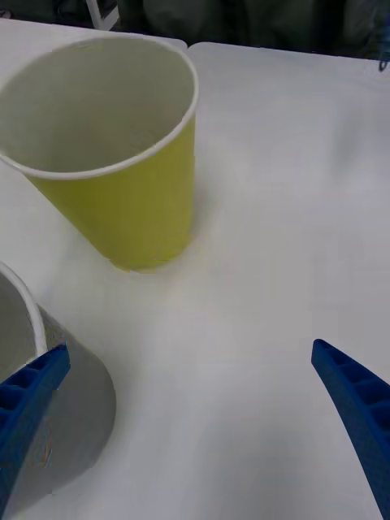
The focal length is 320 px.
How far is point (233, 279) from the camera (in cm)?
44.5
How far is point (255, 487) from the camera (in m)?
0.34
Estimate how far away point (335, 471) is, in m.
0.34
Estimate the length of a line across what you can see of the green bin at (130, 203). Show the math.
Physical size ≈ 23.6 cm
Edge pixels: (92, 245), (101, 38)
Size in pixels = √((101 − 92)² + (245 − 38)²) = 207 px
